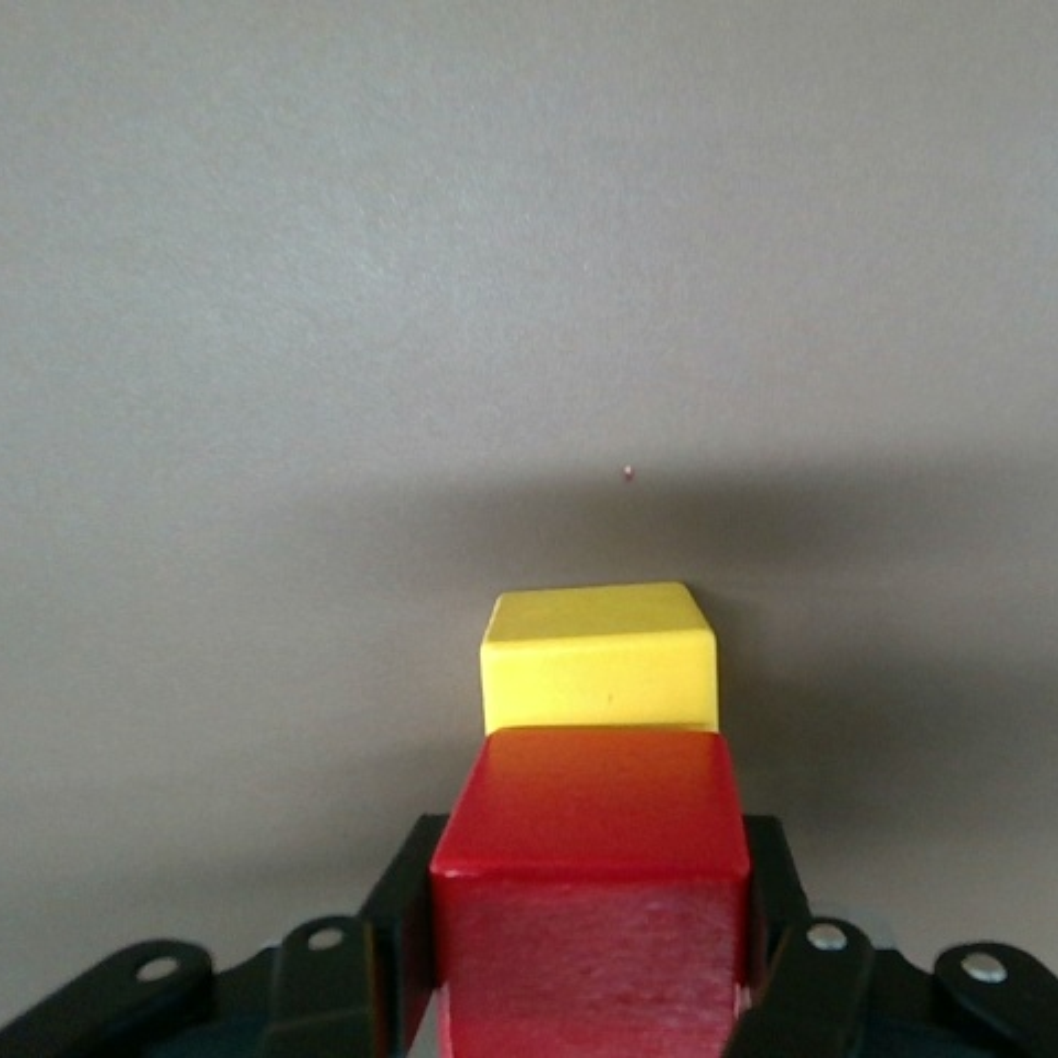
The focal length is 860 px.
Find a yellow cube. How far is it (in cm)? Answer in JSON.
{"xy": [598, 657], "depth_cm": 17.5}
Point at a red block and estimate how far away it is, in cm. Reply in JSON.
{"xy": [589, 895], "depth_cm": 12.9}
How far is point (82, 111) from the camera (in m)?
0.191
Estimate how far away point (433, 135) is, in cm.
19.9
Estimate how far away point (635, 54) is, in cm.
20.0
